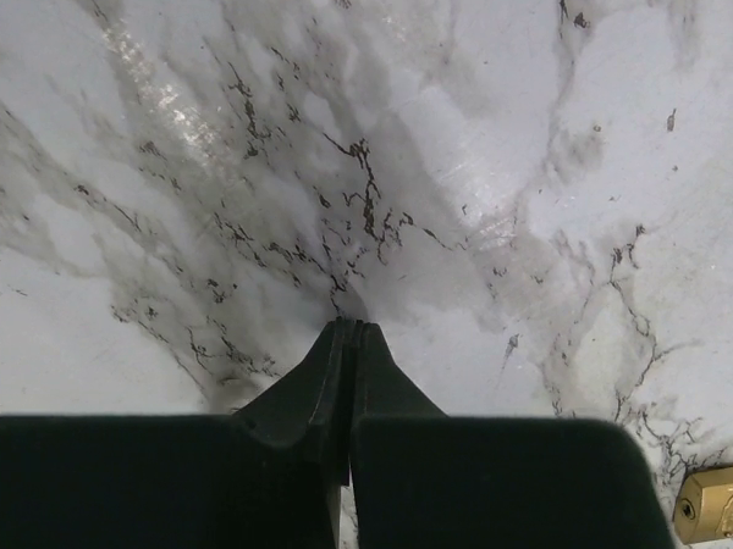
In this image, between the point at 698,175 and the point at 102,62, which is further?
the point at 698,175

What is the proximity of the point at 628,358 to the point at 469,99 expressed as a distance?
11.1 cm

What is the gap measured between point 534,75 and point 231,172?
0.086m

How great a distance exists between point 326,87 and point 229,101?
0.025 m

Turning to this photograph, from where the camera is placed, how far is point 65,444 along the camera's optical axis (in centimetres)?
3.3

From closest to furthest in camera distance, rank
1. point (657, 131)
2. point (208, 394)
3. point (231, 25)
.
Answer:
1. point (231, 25)
2. point (657, 131)
3. point (208, 394)

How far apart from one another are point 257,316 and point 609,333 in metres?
0.120

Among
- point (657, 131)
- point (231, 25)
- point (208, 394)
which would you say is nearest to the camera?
point (231, 25)

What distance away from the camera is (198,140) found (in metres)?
0.126

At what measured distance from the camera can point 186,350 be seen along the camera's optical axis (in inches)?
6.02

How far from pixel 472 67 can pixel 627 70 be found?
44mm

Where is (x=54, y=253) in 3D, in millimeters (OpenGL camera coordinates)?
(-88, 6, -136)

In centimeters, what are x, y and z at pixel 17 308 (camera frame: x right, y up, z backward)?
(-10.3, -1.0, -14.2)

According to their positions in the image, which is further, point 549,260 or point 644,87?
point 549,260

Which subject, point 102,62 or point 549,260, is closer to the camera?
point 102,62

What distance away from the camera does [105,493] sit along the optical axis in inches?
1.22

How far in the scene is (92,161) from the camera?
0.126 metres

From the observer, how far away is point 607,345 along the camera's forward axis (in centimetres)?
16.7

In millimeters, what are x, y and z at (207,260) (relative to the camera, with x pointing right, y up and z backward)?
(-46, 4, -141)

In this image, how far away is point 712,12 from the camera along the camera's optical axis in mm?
123

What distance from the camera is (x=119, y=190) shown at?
130mm

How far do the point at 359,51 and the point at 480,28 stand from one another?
3.1 cm

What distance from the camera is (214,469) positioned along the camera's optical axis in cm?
3.3
